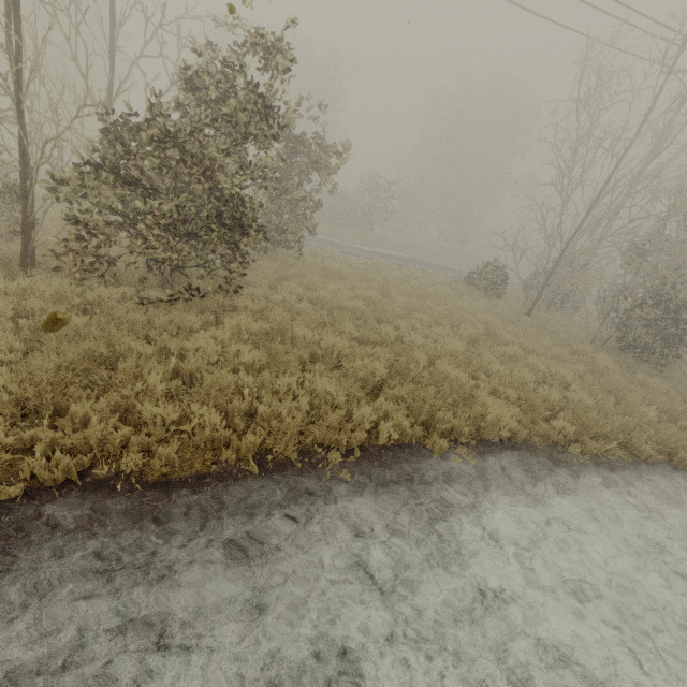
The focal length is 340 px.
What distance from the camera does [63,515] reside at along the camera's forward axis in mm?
3244

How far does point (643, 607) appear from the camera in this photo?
4.18 meters

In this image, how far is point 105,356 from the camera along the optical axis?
4.93 meters

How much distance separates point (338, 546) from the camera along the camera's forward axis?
376cm

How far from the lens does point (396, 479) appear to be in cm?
480

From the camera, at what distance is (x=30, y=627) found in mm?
2559

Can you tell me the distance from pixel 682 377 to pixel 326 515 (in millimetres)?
14629

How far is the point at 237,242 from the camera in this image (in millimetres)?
7266

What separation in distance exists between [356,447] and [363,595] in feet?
5.79

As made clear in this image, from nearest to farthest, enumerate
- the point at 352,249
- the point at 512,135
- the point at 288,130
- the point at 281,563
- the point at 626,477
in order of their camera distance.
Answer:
1. the point at 281,563
2. the point at 626,477
3. the point at 288,130
4. the point at 352,249
5. the point at 512,135

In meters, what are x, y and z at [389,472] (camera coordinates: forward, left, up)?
(4.88, -0.65, -1.84)

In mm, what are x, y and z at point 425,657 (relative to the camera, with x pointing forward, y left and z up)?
(3113, -744, -2846)

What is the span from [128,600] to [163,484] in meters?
1.09

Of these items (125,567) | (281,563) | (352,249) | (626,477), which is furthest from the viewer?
(352,249)

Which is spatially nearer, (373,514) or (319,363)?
(373,514)

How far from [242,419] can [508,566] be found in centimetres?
393

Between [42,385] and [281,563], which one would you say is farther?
[42,385]

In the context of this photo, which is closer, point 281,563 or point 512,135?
point 281,563

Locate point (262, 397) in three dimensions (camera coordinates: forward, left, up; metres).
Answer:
(5.39, 1.27, -0.85)

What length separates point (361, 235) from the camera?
29078 mm

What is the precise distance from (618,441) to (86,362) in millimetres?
9713

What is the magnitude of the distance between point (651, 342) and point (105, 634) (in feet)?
51.7

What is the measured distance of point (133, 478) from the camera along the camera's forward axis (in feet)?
11.9
